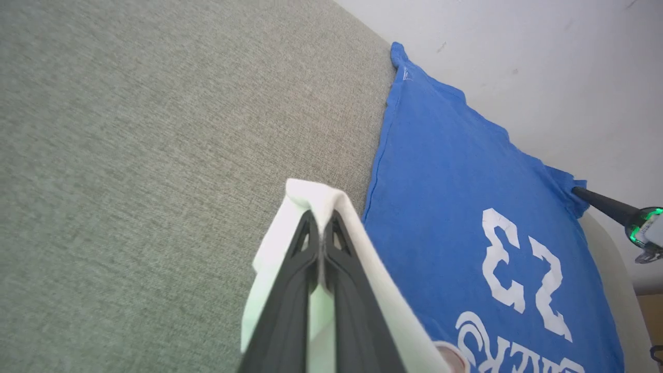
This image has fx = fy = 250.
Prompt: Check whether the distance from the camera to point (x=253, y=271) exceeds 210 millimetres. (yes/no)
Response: No.

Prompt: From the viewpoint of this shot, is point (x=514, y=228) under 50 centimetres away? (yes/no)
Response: Yes.

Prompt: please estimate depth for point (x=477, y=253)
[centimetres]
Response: Point (x=477, y=253) sits about 20.4 centimetres away.

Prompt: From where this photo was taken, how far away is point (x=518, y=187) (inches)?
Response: Looks like 11.4 inches.

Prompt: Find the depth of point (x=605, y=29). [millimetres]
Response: 349 millimetres or so.

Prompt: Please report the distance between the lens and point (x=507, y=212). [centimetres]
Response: Roughly 25.2 centimetres from the viewpoint.

